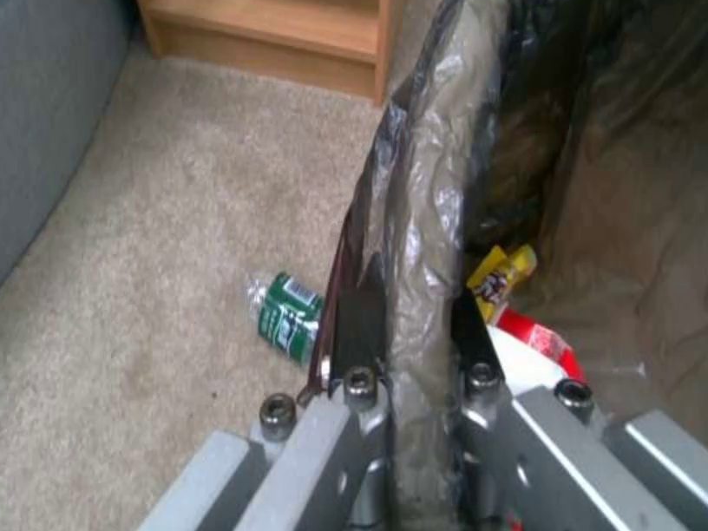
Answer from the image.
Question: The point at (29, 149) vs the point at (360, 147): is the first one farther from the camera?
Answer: No.

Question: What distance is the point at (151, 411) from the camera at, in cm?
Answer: 42.2 cm.

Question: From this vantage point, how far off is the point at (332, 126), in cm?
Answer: 64.4 cm.

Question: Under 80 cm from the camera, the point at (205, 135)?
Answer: Yes.

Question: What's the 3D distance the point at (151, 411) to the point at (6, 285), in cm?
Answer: 22.5 cm.

